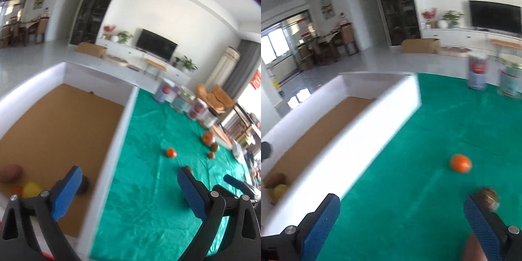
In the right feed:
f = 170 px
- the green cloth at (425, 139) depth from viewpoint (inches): 13.6
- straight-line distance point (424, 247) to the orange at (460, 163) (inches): 5.9
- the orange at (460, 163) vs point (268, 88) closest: orange at (460, 163)
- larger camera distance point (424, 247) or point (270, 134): point (270, 134)
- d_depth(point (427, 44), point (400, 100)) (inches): 82.1
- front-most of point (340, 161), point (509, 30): point (340, 161)
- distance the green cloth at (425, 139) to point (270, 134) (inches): 17.1
